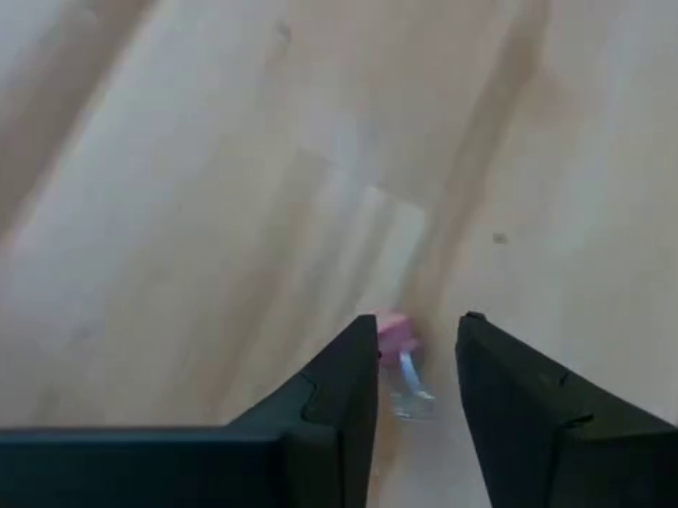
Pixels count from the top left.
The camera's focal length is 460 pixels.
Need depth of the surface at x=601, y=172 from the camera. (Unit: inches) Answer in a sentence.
In this image, the depth of the surface at x=601, y=172 is roughly 5 in.
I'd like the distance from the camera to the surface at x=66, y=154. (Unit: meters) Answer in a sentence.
The camera sees the surface at x=66, y=154 at a depth of 0.11 m.
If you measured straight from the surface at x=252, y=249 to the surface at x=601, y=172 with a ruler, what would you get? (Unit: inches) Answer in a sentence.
The surface at x=252, y=249 and the surface at x=601, y=172 sit about 4 in from each other.
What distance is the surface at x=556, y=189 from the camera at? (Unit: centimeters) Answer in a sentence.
The estimated depth of the surface at x=556, y=189 from the camera is 13 cm.
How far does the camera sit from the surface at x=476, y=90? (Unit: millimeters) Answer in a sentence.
Measured from the camera, the surface at x=476, y=90 is 128 mm away.
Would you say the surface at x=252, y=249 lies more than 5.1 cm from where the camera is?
yes
